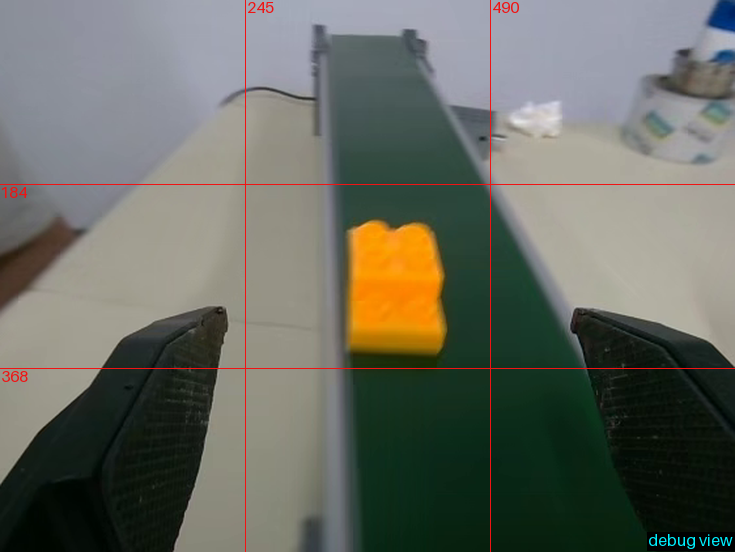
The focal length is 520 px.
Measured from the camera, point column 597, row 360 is 0.095 m away.
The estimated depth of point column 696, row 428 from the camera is 0.067 m.
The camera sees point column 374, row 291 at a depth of 0.166 m.
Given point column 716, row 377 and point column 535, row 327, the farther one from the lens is point column 535, row 327.
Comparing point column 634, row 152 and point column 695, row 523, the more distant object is point column 634, row 152.
